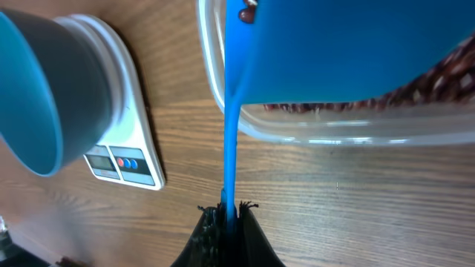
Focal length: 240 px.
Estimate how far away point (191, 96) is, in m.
0.254
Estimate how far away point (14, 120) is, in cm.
28.9
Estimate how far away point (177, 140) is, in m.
0.284
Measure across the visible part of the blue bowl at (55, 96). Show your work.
Physical size ≈ 14.1 cm
Edges: (56, 23), (56, 172)
Apparent size = 172 − 23 = 149 px
